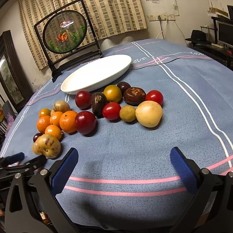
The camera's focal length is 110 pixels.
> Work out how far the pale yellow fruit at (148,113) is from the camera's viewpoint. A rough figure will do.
Approx. 14 cm.
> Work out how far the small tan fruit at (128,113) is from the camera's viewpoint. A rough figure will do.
Approx. 16 cm.
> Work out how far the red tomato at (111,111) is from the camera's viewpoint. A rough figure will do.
Approx. 18 cm.
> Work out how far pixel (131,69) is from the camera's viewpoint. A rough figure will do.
Approx. 31 cm.
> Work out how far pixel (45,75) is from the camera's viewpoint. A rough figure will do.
Approx. 127 cm.
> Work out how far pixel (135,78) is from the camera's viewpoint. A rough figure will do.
Approx. 27 cm.
